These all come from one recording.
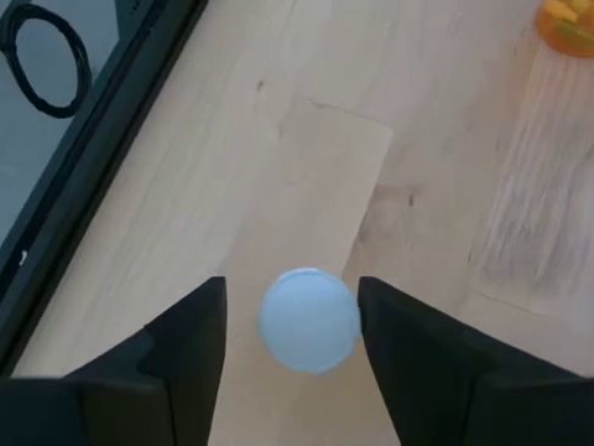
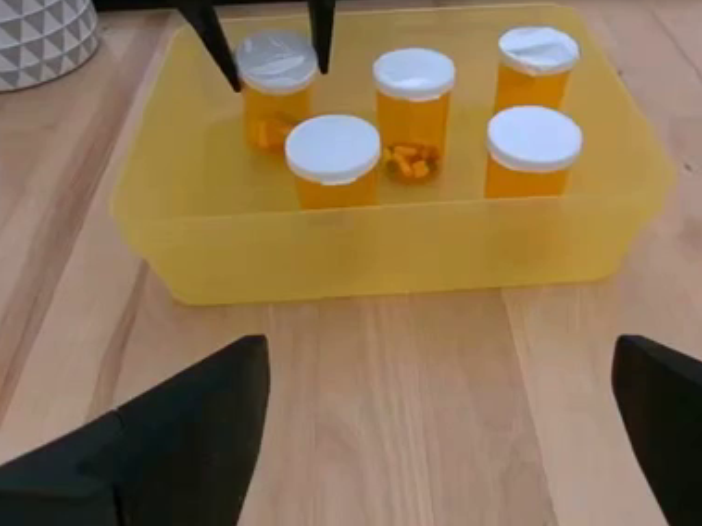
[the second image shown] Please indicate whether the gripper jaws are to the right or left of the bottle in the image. left
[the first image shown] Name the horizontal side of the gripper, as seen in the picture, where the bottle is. right
